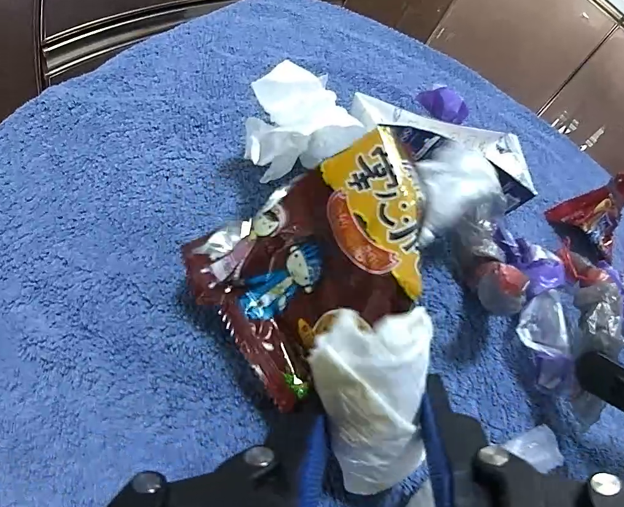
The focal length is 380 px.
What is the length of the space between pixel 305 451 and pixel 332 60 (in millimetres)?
303

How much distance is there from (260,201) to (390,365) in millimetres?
112

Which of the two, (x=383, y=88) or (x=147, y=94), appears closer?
(x=147, y=94)

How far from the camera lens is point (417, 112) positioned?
290 millimetres

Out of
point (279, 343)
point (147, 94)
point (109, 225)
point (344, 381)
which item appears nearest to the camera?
point (344, 381)

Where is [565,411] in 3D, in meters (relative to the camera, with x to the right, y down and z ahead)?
(0.141, 0.089, 0.164)

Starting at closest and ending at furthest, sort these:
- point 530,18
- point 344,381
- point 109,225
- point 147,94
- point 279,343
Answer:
point 344,381, point 279,343, point 109,225, point 147,94, point 530,18

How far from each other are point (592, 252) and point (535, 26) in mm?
997

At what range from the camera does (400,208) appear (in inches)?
4.41

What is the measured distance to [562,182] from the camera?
1.066ft

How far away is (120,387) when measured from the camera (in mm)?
114

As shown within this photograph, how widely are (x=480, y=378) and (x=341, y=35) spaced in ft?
1.124

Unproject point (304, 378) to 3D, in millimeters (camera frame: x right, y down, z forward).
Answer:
(-3, 39, 114)

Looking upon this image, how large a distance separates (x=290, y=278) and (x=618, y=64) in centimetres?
122.1

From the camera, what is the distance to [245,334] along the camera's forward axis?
0.120 m

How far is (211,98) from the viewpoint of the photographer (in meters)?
0.216

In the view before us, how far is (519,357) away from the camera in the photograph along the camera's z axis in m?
0.176

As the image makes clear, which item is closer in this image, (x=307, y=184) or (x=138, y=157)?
(x=307, y=184)

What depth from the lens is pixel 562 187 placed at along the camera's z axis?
0.317m

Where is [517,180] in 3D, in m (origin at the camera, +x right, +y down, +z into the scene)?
(0.128, -0.049, 0.212)

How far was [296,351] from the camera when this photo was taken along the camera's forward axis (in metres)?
0.117

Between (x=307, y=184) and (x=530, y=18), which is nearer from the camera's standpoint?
(x=307, y=184)

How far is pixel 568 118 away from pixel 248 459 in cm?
127.5
